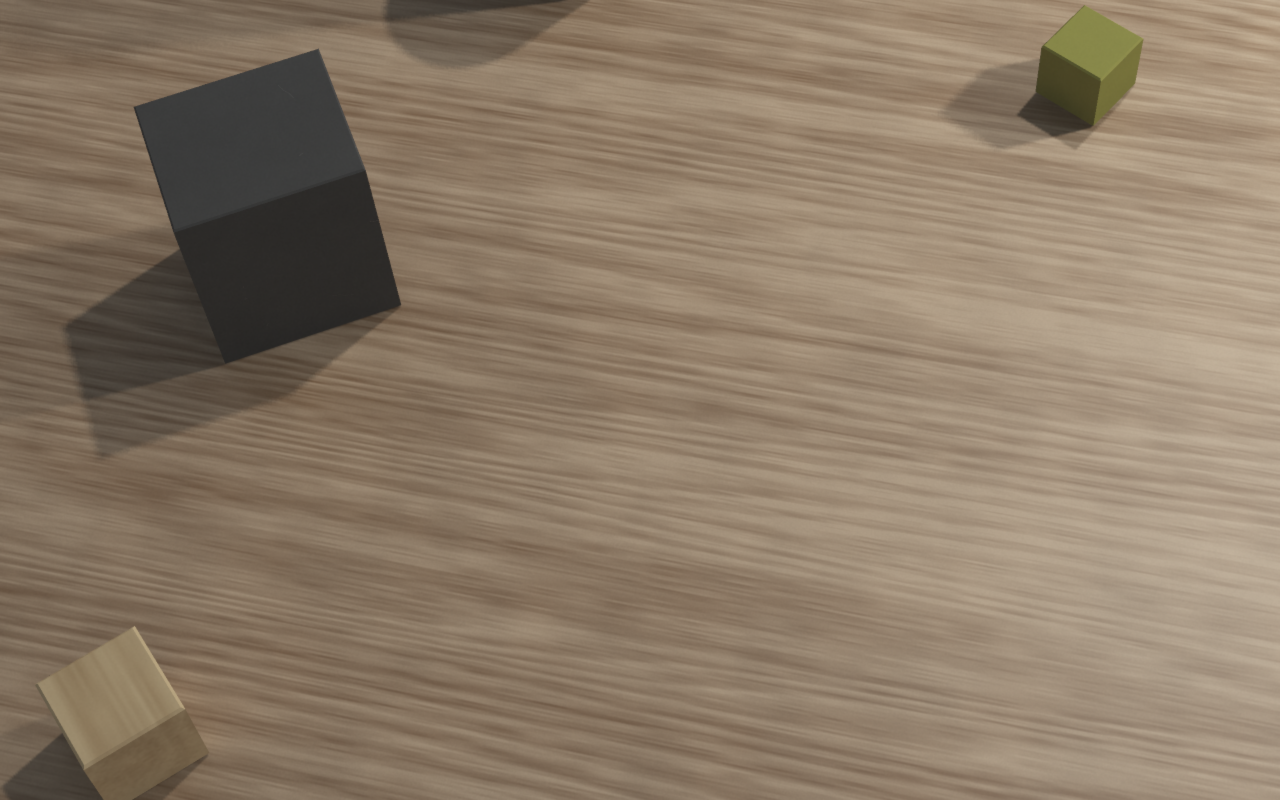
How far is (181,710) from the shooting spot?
842 mm

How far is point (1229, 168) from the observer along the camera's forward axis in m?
1.002

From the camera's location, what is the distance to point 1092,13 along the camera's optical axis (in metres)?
1.013

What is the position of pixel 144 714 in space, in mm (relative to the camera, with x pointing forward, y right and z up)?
(842, -187, -118)

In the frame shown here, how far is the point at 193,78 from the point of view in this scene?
1.069 metres

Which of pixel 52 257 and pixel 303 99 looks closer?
pixel 303 99

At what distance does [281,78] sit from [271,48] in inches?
5.76

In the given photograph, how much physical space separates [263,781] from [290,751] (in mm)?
16

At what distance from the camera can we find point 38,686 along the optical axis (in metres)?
0.851

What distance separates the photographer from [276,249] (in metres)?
0.928

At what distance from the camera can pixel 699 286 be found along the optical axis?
98.5cm

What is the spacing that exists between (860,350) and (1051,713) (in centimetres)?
18.4

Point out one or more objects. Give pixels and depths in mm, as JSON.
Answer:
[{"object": "cube", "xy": [1088, 65], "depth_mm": 997}, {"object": "block", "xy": [122, 718], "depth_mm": 841}]

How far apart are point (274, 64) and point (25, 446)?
19.6cm

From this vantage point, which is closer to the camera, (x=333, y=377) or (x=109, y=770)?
(x=109, y=770)

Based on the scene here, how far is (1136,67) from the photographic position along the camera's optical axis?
1019mm

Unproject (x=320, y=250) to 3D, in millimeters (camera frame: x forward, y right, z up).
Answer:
(938, -134, 63)
